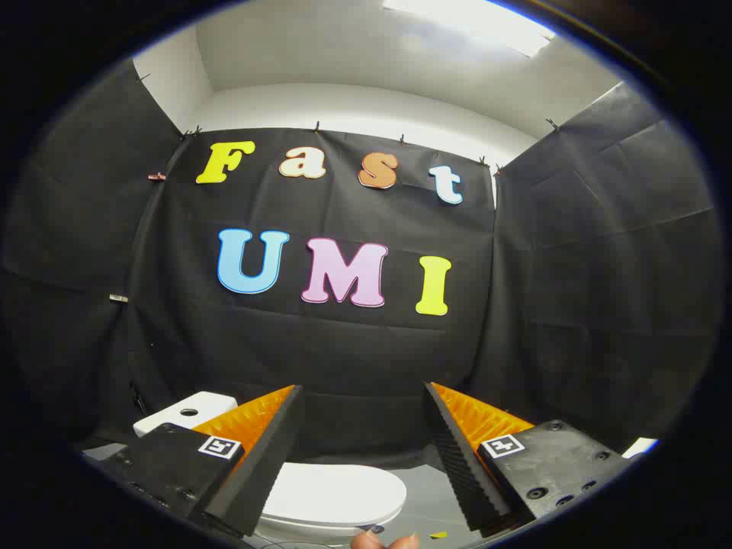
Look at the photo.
Q1. Figure out whether the spot at (379,98) or the black cloth booth wall seen at (558,305) is nearer the camera.
A1. the black cloth booth wall seen at (558,305)

Q2. For this image, determine the depth of the spot at (477,219). Round it.
A2. 122 cm

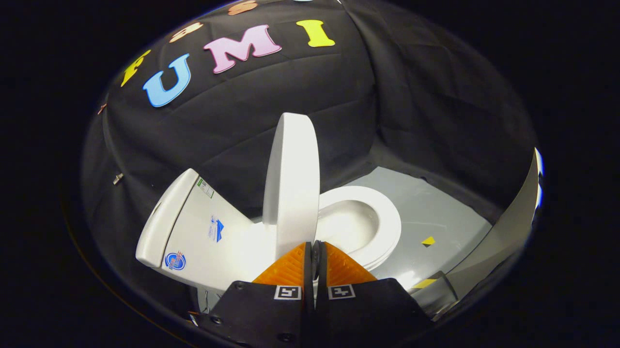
Q3. Figure out whether the grey floor seen at (435,212) or the spot at (356,167) is nearer the camera.
A3. the grey floor seen at (435,212)

Q4. For this image, determine the depth of the spot at (221,161). Round it.
A4. 72 cm

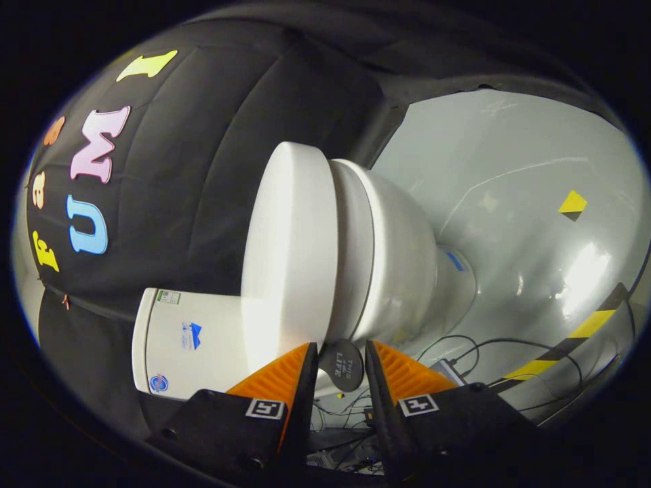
Q5. Figure out whether the tank seen at (184,339) or the spot at (198,160) is nearer the camera.
A5. the tank seen at (184,339)

Q6. For this image, determine the depth of the spot at (495,233). Round it.
A6. 35 cm

